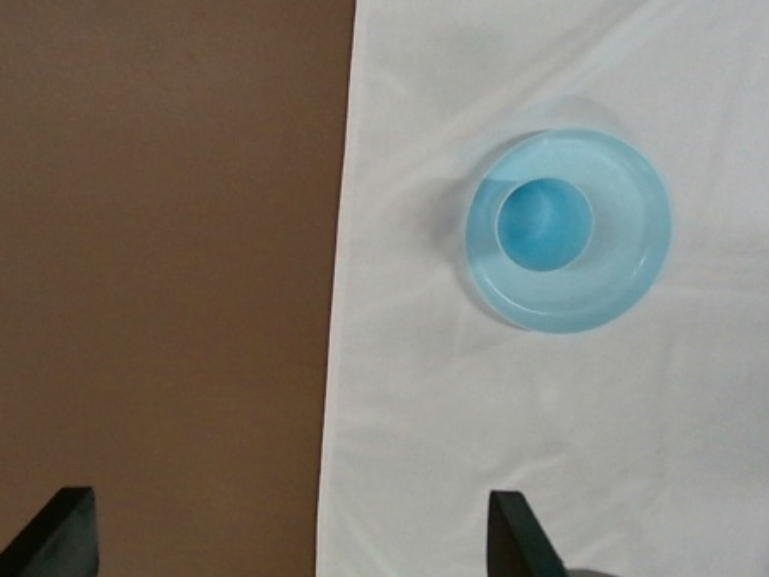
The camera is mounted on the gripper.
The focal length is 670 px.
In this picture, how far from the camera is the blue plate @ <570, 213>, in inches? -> Roughly 23.4 in.
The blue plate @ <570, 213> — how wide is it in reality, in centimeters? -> Approximately 18.2 cm.
